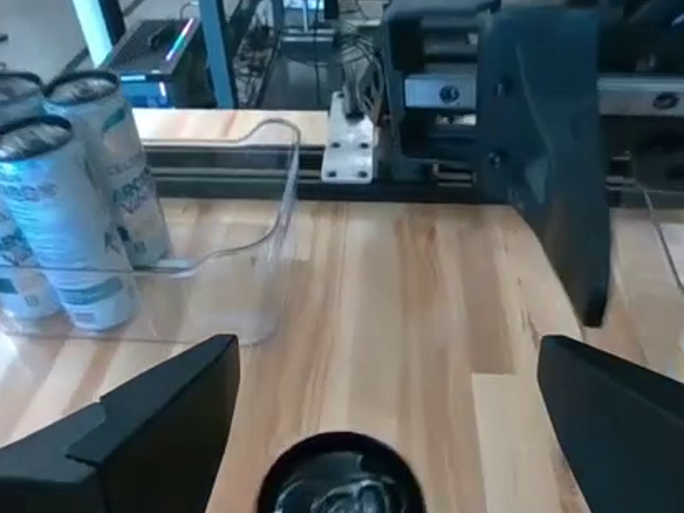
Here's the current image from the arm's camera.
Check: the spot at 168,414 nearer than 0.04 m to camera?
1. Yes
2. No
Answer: 2. No
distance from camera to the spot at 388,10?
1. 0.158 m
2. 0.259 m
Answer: 1. 0.158 m
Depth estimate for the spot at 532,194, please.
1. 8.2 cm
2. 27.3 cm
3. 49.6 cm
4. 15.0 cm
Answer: 4. 15.0 cm
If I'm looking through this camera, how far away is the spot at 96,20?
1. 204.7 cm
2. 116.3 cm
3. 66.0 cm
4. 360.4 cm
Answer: 1. 204.7 cm
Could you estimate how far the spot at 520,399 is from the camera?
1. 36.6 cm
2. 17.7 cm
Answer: 1. 36.6 cm
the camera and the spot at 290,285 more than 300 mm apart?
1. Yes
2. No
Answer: 1. Yes
